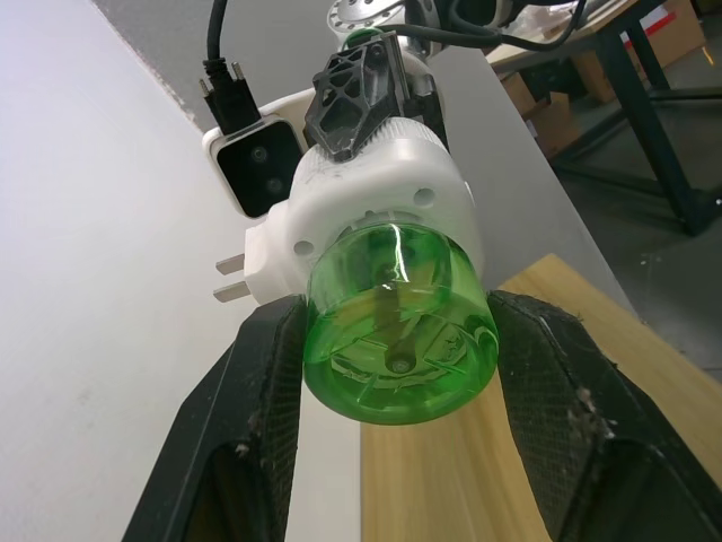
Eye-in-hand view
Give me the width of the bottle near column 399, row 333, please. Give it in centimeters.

Something like 3.8 centimeters.

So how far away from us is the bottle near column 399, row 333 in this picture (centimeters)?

It's 9.0 centimeters away.

